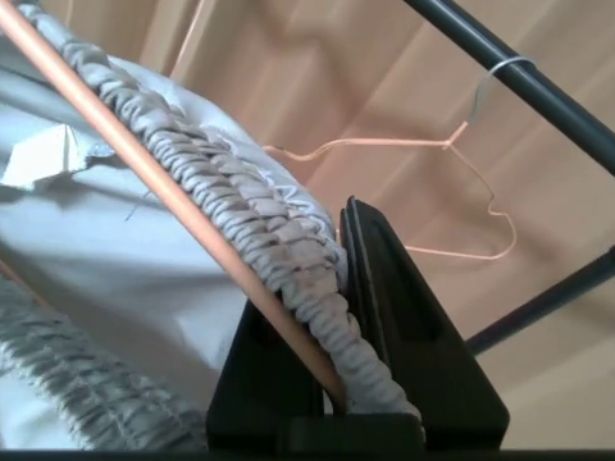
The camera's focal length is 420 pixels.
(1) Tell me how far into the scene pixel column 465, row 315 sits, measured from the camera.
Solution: 29.9 in.
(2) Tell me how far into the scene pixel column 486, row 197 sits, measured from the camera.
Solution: 24.0 in.
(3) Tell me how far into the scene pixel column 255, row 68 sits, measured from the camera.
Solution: 24.3 in.
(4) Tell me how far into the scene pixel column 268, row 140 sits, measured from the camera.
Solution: 27.0 in.
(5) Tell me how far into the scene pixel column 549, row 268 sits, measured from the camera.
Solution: 25.5 in.
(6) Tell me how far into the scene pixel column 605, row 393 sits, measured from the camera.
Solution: 29.2 in.
